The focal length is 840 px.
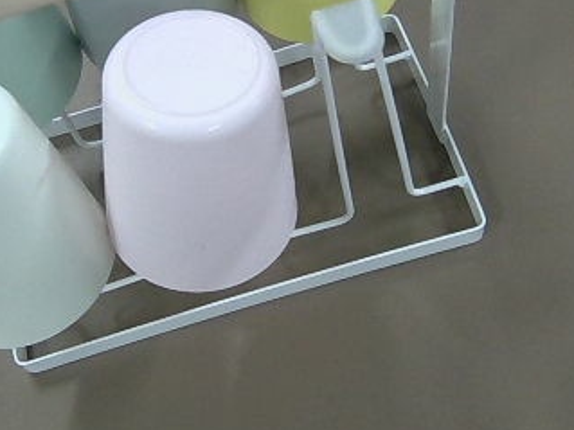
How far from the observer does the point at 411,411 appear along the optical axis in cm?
36.7

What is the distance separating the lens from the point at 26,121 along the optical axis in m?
0.271

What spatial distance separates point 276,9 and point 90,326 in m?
0.174

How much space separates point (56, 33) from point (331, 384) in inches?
7.62

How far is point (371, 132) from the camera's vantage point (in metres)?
0.429

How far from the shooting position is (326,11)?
0.881 ft

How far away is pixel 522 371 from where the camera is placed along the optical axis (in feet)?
1.211

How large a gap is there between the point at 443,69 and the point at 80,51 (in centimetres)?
16.1

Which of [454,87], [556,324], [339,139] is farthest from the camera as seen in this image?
[454,87]

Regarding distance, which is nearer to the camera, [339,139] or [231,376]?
[339,139]

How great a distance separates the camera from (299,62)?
1.489 ft

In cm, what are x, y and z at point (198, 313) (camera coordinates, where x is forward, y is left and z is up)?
(38.8, 4.1, -4.6)

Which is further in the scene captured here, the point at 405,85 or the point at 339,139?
the point at 405,85

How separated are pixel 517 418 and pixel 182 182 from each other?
7.35 inches

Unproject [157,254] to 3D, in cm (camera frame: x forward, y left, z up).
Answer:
(29.6, 4.6, -1.4)

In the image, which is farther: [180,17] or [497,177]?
[497,177]

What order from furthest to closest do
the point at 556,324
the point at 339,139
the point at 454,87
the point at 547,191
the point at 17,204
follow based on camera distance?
the point at 454,87, the point at 547,191, the point at 556,324, the point at 339,139, the point at 17,204

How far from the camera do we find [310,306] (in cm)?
39.2

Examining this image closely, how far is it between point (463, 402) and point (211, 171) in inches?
6.71

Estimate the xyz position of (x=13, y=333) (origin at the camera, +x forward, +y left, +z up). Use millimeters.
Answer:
(302, 100, -44)

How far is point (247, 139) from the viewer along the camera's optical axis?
262 millimetres

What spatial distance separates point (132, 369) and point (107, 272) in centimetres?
8.7

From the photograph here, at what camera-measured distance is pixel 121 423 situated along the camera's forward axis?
14.87 inches
